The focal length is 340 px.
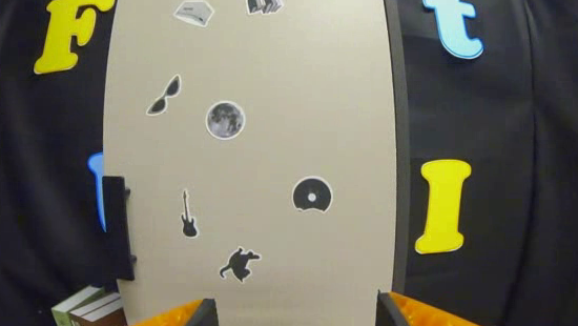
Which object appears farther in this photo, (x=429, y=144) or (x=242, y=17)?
(x=429, y=144)

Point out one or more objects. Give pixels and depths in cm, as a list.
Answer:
- cabinet (391, 186): 38.5 cm
- handle (117, 226): 40.6 cm

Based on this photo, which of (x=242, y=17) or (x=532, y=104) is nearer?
(x=242, y=17)

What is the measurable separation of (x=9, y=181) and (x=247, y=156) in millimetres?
976

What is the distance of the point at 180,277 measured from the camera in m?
0.42

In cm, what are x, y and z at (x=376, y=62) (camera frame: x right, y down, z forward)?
(10.4, -13.6, 38.2)

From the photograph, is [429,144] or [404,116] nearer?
[404,116]

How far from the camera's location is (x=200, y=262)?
412 mm

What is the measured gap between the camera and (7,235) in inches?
32.85

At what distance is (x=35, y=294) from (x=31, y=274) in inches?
3.62

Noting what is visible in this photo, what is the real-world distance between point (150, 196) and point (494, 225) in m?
1.01

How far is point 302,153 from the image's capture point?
39.4 cm

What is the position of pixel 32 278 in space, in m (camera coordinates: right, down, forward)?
(-0.861, 0.449, 0.855)

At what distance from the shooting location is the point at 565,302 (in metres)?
0.71

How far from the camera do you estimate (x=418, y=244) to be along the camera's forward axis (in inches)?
37.17

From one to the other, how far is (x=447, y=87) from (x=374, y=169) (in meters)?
0.72

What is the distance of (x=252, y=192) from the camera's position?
401mm

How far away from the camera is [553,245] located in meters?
0.83
